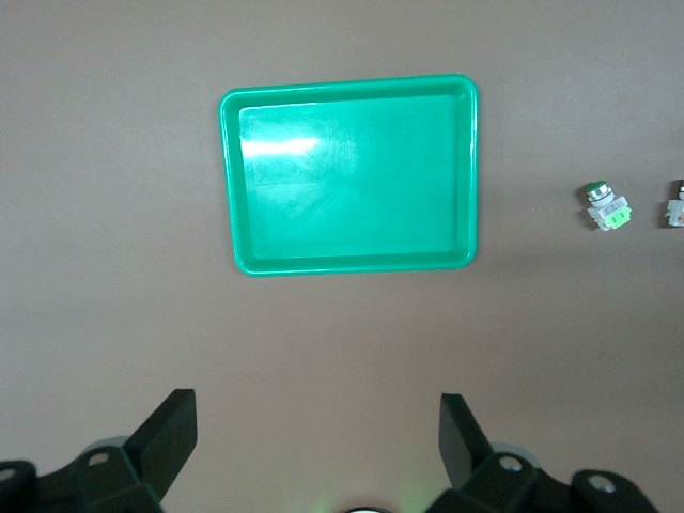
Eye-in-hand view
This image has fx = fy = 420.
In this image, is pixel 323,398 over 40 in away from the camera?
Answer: Nope.
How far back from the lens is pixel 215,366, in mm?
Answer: 650 mm.
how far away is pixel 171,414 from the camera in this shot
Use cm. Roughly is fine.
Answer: 13 cm.
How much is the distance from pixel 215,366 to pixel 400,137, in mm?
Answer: 443 mm.
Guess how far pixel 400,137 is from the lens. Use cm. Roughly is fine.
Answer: 56 cm.
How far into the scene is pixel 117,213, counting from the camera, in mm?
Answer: 602 mm.
